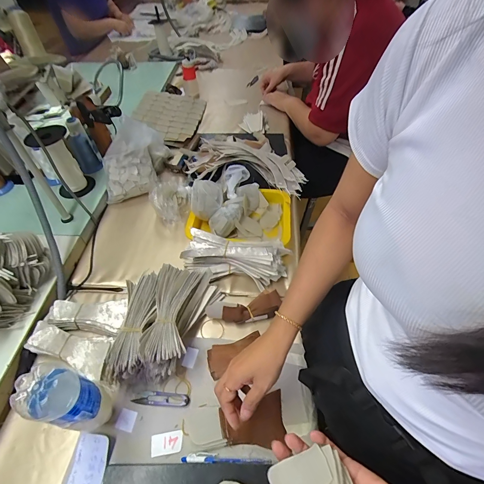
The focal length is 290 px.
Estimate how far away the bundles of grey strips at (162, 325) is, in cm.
56.3
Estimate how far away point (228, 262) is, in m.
0.631
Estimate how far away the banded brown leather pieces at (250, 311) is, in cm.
59.7
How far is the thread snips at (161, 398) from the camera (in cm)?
51.4
